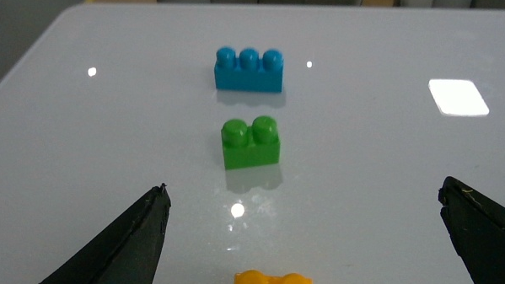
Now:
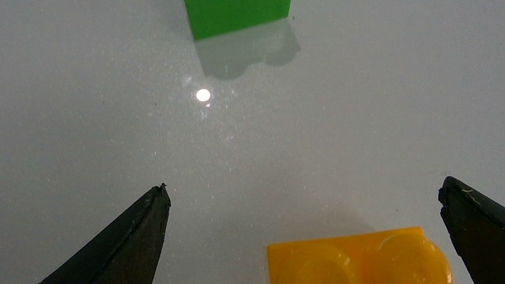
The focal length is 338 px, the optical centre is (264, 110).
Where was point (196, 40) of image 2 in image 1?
[226, 169]
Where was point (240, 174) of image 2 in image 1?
[234, 246]
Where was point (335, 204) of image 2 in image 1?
[282, 271]
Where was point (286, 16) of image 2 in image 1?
[277, 163]
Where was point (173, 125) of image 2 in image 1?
[204, 214]
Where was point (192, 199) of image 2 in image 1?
[206, 254]
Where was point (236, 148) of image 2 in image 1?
[235, 232]
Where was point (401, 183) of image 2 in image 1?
[323, 267]
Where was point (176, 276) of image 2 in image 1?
out of view
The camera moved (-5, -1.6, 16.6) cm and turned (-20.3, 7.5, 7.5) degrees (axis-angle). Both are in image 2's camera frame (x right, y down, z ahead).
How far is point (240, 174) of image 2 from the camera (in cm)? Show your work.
Same point in image 1: (234, 246)
Lens distortion: small
Without the rotation = (234, 246) rotated by (20.3, -7.5, -7.5) degrees = (202, 126)
Shift in y = 126 - 174 = -48 px
Pixels from centre = 126 - 110 = 16 px
Depth = (focal length * move down - pixels from centre * move ahead) / shift = (338 * (-1.6) - 16 * 16.6) / (-48) = (-540.8 - 265.6) / (-48) = -806.4 / (-48) = 16.8 cm
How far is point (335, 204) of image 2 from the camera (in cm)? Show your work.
Same point in image 1: (282, 271)
Lens distortion: small
Without the rotation = (282, 271) rotated by (20.3, -7.5, -7.5) degrees = (249, 140)
Shift in x = 249 - 335 = -86 px
Pixels from centre = 249 - 264 = -15 px
Depth = (focal length * move right - pixels from centre * move ahead) / shift = (338 * (-5) - (-15) * 16.6) / (-86) = (-1690 - (-249)) / (-86) = -1441 / (-86) = 16.8 cm
